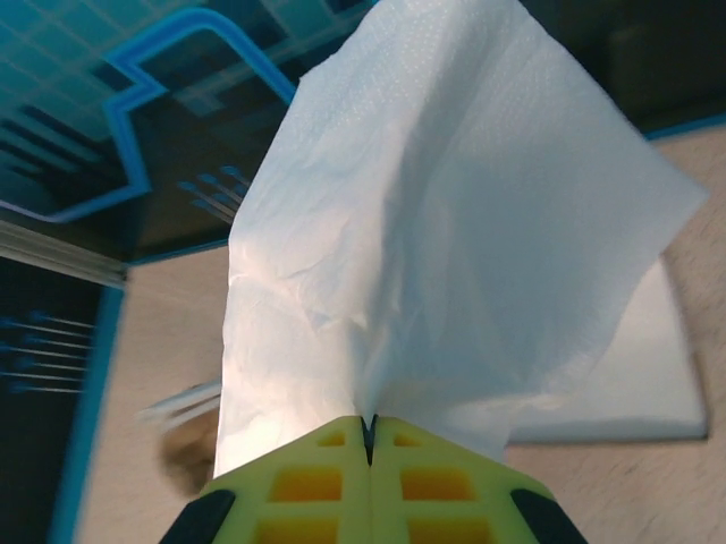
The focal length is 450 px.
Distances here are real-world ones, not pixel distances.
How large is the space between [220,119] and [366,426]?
1.359 ft

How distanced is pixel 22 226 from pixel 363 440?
0.789 meters

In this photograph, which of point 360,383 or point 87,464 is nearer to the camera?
point 360,383

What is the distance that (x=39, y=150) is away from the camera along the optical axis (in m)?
0.483

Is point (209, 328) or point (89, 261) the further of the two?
point (89, 261)

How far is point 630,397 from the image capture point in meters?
0.325

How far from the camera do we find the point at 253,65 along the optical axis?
1.203ft

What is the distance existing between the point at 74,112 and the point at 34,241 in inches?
14.39

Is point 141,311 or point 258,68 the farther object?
point 141,311

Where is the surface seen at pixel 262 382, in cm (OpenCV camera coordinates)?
(-2.4, 2.5, 10.5)

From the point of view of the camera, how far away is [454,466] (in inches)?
2.74

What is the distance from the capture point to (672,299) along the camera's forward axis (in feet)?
1.115

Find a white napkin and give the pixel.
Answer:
(455, 227)

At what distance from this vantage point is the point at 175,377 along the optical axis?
63.3cm

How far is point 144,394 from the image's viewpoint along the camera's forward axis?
654 mm

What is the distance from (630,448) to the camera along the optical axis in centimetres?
35.4

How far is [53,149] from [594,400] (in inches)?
22.96

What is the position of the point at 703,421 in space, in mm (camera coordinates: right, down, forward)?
(230, 98, 298)
